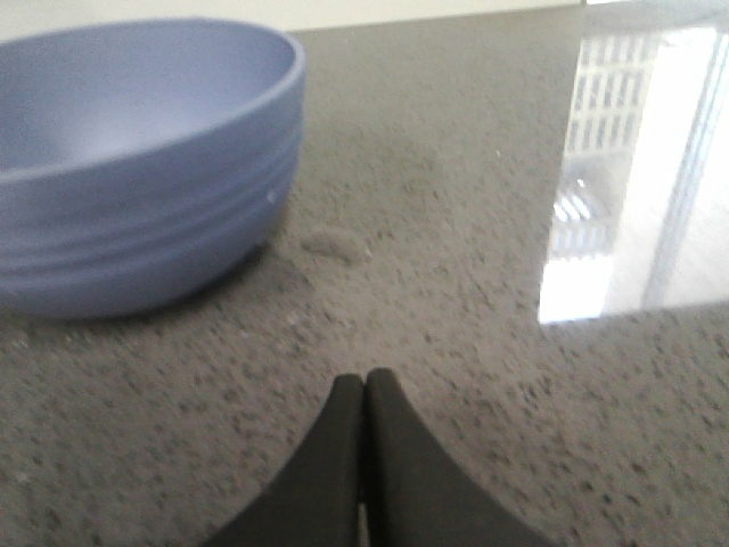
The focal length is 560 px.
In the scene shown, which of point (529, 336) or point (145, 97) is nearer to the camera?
point (529, 336)

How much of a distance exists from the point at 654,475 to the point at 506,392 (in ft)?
0.137

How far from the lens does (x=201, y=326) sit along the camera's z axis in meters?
0.195

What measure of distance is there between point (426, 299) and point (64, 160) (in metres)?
0.157

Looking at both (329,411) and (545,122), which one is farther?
(545,122)

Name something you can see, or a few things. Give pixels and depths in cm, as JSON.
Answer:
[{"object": "periwinkle-blue bowl", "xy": [137, 160], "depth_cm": 13.6}]

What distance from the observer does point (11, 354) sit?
0.188m

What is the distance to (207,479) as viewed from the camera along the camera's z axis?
5.78 inches

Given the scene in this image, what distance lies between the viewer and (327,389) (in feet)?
0.555

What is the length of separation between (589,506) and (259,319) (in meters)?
0.116

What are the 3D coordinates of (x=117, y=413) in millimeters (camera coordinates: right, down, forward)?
(-74, 45, 166)

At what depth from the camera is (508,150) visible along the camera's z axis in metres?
0.292

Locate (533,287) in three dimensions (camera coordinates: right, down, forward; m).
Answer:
(0.060, 0.009, 0.202)

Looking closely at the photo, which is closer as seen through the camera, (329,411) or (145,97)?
(329,411)

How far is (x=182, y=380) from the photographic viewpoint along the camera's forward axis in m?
0.175

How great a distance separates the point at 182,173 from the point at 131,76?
0.115m

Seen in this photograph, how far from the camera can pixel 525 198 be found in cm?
25.3

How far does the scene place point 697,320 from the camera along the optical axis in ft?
0.607
